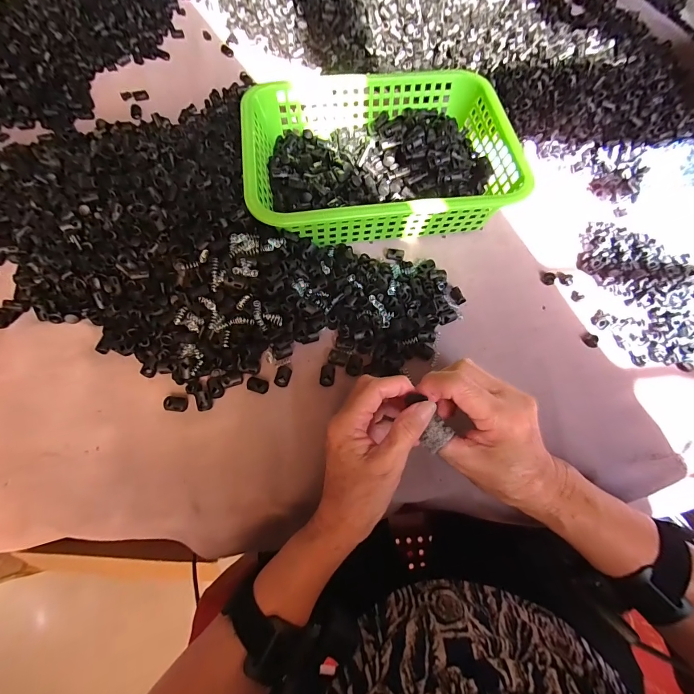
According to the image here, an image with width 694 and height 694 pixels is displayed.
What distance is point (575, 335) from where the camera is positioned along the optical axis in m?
0.386

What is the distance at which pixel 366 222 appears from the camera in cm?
37.6

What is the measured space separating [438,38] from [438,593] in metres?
0.769

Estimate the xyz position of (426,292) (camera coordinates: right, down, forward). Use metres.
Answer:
(0.086, -0.059, 0.383)

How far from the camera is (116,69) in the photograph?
556mm

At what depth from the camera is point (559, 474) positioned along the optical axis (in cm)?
26.4

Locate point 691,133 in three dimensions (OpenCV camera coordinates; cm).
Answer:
(48.8, -30.3, 49.7)

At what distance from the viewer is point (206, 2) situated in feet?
2.102

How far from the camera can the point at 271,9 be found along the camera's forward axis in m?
0.587

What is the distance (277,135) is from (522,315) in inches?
14.90

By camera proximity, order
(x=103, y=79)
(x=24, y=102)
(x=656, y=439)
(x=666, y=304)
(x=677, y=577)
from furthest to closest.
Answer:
(x=103, y=79) → (x=24, y=102) → (x=666, y=304) → (x=656, y=439) → (x=677, y=577)

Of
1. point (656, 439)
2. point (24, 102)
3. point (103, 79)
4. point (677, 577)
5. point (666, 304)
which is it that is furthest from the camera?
point (103, 79)

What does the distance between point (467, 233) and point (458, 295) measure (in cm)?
9.9

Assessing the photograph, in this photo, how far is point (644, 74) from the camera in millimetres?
506

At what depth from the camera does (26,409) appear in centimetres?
31.1

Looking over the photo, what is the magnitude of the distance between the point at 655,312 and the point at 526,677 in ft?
1.246

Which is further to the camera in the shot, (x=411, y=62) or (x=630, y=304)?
(x=411, y=62)

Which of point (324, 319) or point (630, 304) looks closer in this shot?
point (324, 319)

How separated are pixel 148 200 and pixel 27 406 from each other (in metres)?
0.227

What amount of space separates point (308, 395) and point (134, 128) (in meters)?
0.429

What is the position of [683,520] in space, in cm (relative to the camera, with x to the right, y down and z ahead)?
(48.8, 25.2, 51.0)

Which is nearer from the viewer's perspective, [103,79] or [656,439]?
[656,439]

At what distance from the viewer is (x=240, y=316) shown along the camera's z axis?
1.111 ft
